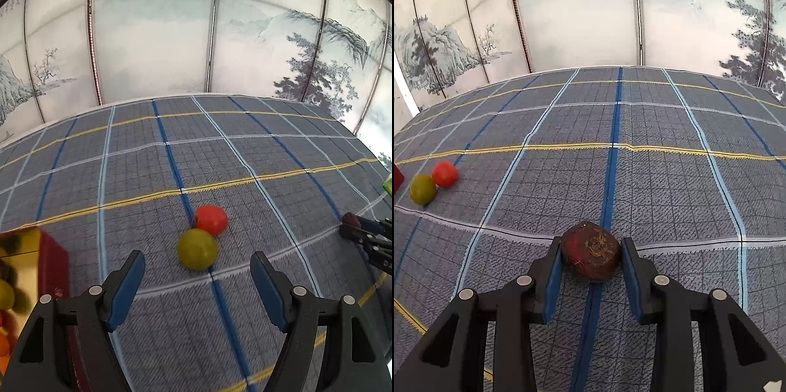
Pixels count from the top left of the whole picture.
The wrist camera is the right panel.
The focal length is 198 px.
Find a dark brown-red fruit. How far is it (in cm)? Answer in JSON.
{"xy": [591, 253], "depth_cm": 10.1}
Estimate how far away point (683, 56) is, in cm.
55.6
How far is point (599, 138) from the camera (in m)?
0.21
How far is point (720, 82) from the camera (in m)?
0.34
